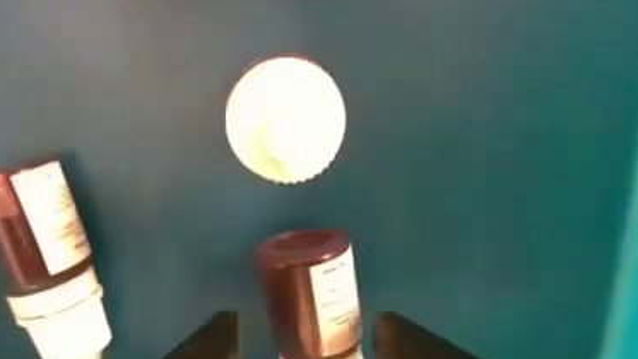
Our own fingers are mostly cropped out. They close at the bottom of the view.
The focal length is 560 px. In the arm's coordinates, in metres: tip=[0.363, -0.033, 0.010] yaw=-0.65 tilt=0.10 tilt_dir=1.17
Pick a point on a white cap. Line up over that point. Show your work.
White cap: pixel (284, 110)
Spot straight below the gripper: (316, 343)
Offset right in the picture ~ -0.007 m
Offset up in the picture ~ 0.045 m
Picture right, in the arm's axes = (cos(yaw), sin(yaw)) = (cos(-0.65), sin(-0.65)) = (0.796, -0.605)
Picture up, in the arm's axes = (-sin(yaw), cos(yaw)) = (0.605, 0.796)
Move = offset right * picture right + offset up * picture up = -0.007 * (0.796, -0.605) + 0.045 * (0.605, 0.796) = (0.022, 0.040) m
Goal = tip + move = (0.363, -0.033) + (0.022, 0.040) = (0.385, 0.007) m
Length of the move = sqrt(0.022**2 + 0.040**2) = 0.046 m
Lined up before the move (within 0.02 m)? 0.046 >= 0.02, so no
